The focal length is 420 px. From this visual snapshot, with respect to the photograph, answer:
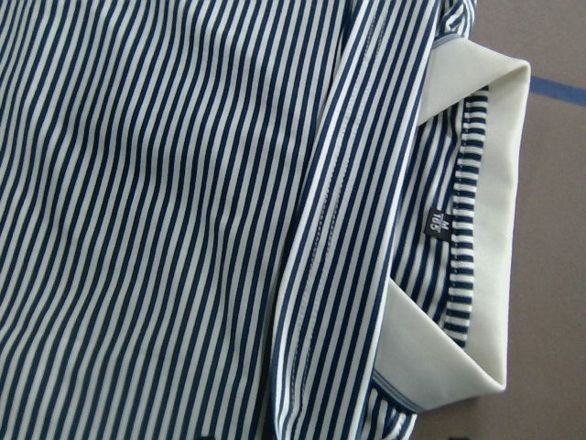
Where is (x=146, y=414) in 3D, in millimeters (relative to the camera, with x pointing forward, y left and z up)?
(194, 67, -90)

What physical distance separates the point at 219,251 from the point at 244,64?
10.0 centimetres

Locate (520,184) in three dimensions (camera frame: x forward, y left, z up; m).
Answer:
(0.221, -0.118, 0.018)

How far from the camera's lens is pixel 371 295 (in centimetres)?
19.4

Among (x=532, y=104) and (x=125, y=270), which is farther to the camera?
(x=532, y=104)

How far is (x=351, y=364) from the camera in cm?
19.1

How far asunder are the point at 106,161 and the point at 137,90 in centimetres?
4.1

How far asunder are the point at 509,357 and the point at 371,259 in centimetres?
8.4

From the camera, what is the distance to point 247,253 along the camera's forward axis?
0.206 meters

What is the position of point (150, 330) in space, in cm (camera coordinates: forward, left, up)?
(20.2, 6.9, -5.3)

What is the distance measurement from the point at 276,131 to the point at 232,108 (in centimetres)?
2.7

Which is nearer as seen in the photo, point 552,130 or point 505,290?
point 505,290

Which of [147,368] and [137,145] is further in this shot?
[137,145]

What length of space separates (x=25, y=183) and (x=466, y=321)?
229mm

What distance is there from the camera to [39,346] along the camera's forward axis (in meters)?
0.197

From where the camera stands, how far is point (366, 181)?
0.209 metres

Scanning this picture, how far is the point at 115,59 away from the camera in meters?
0.227

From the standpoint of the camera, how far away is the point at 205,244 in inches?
8.35

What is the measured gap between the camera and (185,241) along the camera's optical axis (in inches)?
8.34

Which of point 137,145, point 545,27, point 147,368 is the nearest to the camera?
point 147,368

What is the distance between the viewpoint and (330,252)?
8.09 inches

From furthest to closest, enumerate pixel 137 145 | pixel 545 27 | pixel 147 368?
pixel 545 27 → pixel 137 145 → pixel 147 368

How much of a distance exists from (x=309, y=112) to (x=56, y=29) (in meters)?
0.147
